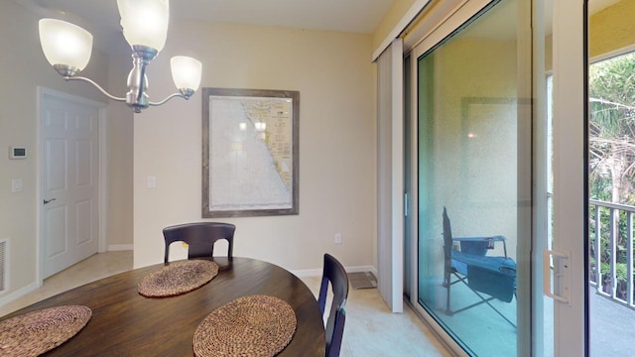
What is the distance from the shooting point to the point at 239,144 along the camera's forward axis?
9.25ft

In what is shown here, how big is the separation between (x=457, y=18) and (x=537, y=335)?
187cm

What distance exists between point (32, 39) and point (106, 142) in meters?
1.38

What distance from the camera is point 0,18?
2346 mm

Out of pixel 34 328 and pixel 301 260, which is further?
pixel 301 260

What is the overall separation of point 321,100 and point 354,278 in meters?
2.04

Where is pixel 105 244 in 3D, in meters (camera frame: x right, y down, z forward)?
(-3.04, 0.95, 3.75)

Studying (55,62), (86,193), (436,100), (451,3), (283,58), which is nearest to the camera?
(55,62)

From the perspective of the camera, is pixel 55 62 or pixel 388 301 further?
pixel 388 301

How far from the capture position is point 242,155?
283 centimetres

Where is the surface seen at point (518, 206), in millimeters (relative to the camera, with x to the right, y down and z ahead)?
(996, 140, 1295)

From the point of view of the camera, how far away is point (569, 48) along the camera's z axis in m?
0.95

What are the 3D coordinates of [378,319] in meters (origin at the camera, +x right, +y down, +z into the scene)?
(0.52, 1.19, 2.21)

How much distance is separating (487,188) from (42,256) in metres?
4.22

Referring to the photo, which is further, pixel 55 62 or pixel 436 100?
pixel 436 100

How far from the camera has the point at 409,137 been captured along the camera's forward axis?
2.41 m

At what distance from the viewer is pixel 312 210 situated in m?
3.01

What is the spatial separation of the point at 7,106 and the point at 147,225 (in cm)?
163

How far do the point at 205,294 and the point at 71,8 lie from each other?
10.2ft

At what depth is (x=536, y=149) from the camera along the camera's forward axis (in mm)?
1194

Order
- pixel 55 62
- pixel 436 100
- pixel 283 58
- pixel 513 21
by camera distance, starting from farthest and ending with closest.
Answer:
pixel 283 58 → pixel 436 100 → pixel 513 21 → pixel 55 62

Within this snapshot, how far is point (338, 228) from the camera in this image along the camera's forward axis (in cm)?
307

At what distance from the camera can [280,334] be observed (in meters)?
0.93
